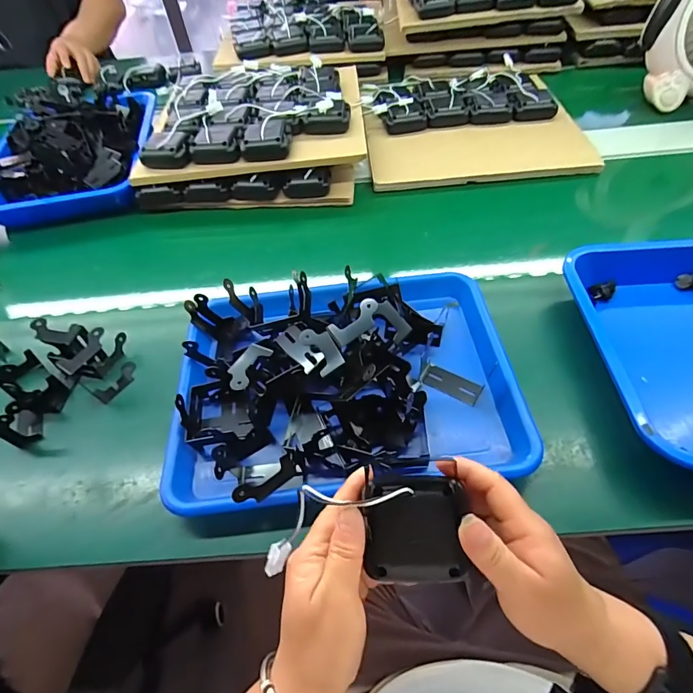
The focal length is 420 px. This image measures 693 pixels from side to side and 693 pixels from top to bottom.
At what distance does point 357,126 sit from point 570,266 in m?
0.39

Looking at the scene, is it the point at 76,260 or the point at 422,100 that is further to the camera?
the point at 422,100

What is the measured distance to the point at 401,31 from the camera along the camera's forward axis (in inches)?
33.42

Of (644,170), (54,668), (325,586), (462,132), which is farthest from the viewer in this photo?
(644,170)

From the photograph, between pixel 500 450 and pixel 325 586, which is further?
pixel 500 450

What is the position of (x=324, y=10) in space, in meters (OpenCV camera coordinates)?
(-0.048, -0.735, 0.917)

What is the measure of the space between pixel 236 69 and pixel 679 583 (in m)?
1.38

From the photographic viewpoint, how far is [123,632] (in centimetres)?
48.4

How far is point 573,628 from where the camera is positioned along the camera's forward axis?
0.25 m

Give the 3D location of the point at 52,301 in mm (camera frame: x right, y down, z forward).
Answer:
(-397, -61, 565)

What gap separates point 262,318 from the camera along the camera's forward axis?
0.46 m

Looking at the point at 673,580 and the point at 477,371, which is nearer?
the point at 477,371

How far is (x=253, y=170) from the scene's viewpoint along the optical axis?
61.9 centimetres

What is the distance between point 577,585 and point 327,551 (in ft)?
0.50

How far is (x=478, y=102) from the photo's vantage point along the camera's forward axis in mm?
717

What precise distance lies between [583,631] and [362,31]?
1.01 metres

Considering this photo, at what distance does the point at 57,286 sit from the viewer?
0.58m

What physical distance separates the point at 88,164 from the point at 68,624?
63.8cm

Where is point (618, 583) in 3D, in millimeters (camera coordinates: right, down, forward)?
(336, 293, 517)

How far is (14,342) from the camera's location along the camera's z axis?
51.4 cm

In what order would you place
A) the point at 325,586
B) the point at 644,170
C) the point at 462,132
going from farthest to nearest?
1. the point at 644,170
2. the point at 462,132
3. the point at 325,586

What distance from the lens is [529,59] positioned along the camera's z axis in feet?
2.86

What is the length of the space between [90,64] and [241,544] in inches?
44.92
